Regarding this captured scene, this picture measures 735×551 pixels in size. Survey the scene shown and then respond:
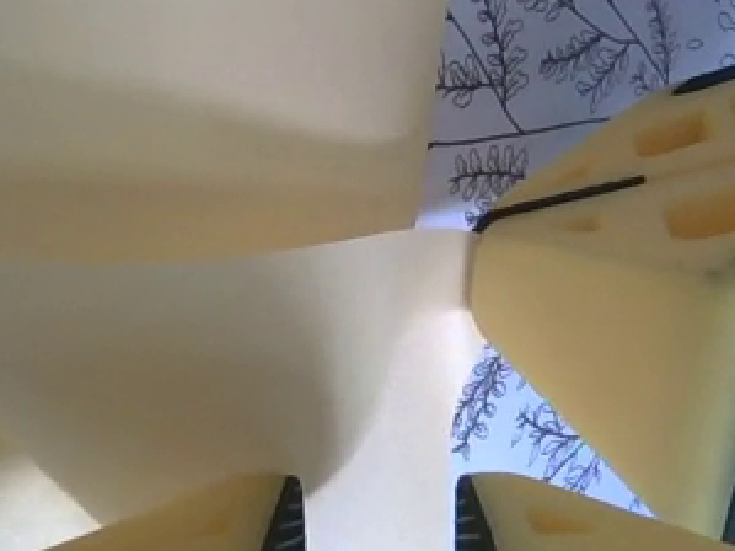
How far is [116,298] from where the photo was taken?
0.104 meters

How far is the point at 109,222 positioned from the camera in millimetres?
100

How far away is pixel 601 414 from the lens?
11.1 centimetres

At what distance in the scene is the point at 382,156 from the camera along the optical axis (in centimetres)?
12.7

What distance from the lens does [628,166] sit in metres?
0.120

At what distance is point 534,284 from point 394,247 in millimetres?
27

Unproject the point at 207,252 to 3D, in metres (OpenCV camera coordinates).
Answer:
(-0.018, -0.003, 0.111)

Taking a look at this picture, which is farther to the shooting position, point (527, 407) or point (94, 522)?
point (527, 407)

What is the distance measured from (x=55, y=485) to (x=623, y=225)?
0.225 feet

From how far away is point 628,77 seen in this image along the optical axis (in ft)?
0.547

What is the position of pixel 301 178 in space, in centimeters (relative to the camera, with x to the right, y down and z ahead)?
(-0.8, -1.2, 11.8)

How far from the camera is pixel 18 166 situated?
91mm

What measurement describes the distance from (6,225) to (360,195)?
49 millimetres

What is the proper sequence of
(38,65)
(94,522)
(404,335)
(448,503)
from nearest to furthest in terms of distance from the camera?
1. (38,65)
2. (94,522)
3. (404,335)
4. (448,503)

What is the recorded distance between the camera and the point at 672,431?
0.336ft

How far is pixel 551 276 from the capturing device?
0.111 metres

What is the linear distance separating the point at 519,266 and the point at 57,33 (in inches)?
2.30

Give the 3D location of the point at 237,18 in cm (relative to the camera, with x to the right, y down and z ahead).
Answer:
(-1.4, -2.8, 10.4)

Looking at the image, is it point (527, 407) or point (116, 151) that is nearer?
point (116, 151)

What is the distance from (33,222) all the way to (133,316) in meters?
0.017

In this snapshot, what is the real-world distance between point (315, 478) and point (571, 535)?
6.3 centimetres

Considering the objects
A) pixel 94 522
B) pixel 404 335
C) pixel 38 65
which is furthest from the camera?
pixel 404 335

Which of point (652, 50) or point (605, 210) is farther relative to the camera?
point (652, 50)
